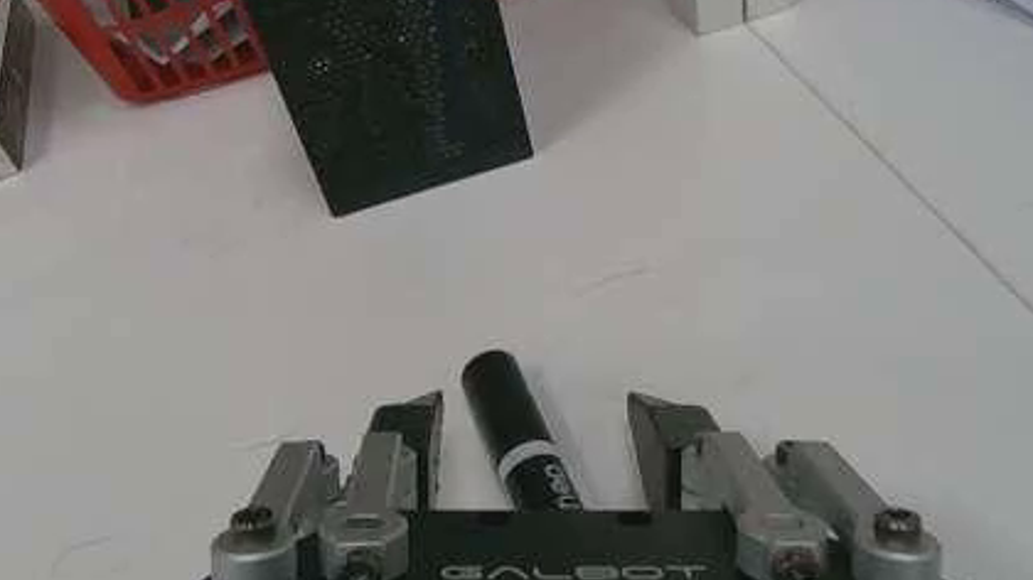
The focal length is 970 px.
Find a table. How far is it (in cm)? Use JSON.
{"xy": [898, 345], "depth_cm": 23.9}
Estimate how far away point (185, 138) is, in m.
0.379
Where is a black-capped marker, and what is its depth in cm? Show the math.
Position in the image: (515, 438)
Edges: (487, 452), (544, 424)
Apparent size = √((544 − 487)² + (452 − 424)²) = 64 px
Physical size ≈ 1.5 cm
Depth = focal length × physical size / apparent size = 970 × 1.5 / 64 = 22.7 cm
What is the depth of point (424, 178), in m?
0.320
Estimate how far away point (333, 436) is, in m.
0.252
